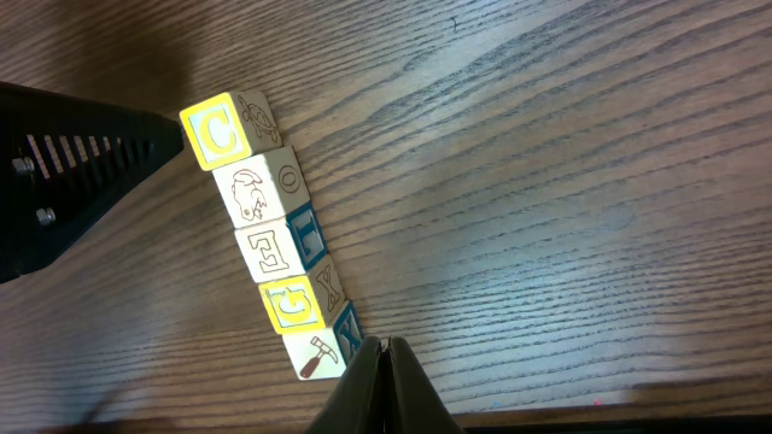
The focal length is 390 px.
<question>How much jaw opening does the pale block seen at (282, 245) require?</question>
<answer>29 mm</answer>
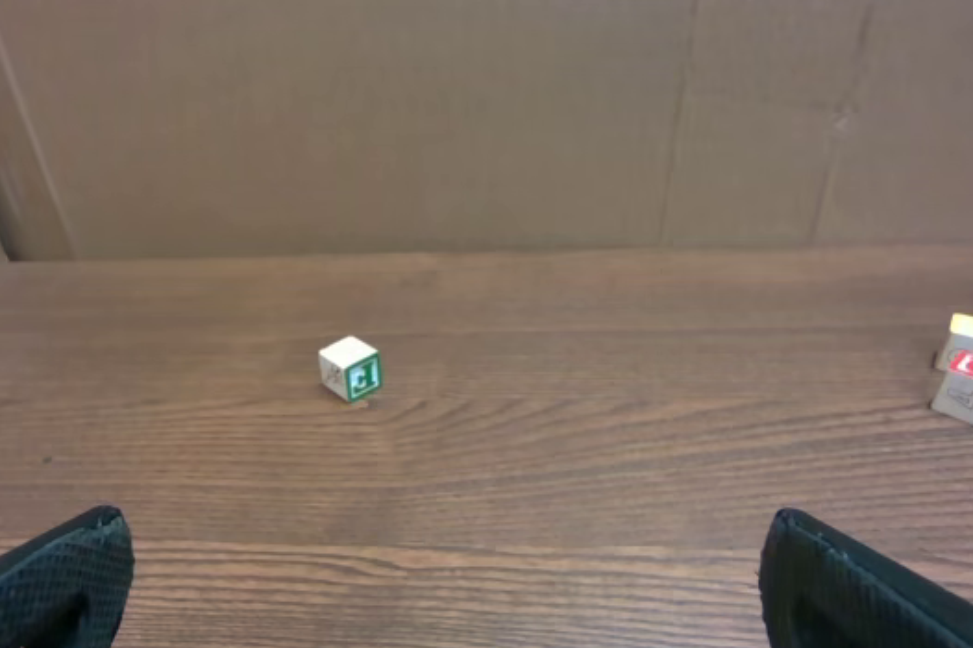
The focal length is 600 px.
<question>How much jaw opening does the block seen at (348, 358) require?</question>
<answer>42 mm</answer>
